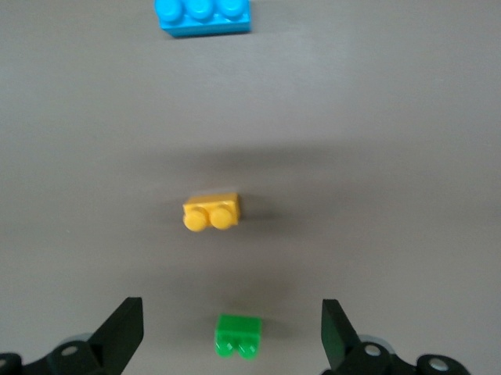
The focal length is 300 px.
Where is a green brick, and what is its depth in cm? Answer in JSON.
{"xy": [238, 336], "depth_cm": 42.2}
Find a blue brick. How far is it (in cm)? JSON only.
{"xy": [203, 16], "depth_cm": 29.8}
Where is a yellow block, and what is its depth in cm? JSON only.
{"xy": [211, 212], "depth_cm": 36.4}
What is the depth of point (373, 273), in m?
0.427
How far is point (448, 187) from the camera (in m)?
0.388
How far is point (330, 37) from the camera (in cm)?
34.4
